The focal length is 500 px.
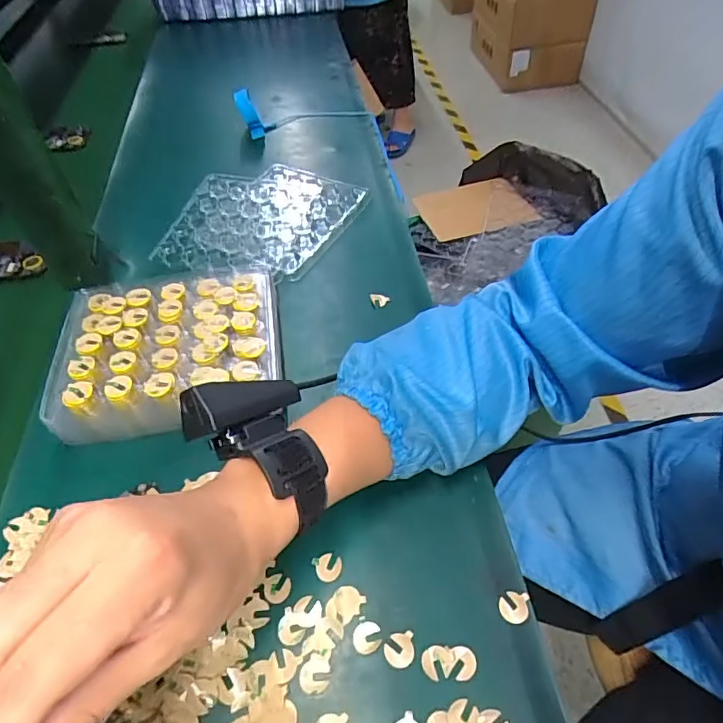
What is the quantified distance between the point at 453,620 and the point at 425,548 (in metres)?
0.05

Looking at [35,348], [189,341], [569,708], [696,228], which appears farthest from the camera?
[569,708]

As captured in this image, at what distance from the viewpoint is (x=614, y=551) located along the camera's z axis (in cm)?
46.6

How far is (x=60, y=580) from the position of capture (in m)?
0.17

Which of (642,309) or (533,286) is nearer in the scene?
(642,309)

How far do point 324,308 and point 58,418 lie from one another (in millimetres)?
236

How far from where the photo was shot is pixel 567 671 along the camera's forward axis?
2.875ft

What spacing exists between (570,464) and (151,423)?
41.6 centimetres

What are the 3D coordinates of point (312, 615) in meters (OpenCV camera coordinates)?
(-0.031, 0.158, 0.309)

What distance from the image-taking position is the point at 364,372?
330mm

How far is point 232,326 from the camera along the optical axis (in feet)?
1.33

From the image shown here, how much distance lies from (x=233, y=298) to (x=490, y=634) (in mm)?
313

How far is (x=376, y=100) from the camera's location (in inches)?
83.98

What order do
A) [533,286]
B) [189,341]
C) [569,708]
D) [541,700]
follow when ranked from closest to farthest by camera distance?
[541,700]
[533,286]
[189,341]
[569,708]

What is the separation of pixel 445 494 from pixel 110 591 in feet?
0.79

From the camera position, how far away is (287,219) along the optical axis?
562 mm

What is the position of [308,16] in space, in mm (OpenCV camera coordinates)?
(-116, -758, 1091)

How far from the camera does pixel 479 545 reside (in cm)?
33.7

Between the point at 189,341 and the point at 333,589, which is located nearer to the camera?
the point at 333,589

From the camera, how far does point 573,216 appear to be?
714 millimetres

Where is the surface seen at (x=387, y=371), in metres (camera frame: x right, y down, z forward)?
(0.016, 0.006, 0.309)

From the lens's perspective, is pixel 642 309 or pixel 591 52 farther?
pixel 591 52

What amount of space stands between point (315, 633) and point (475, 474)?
0.504ft
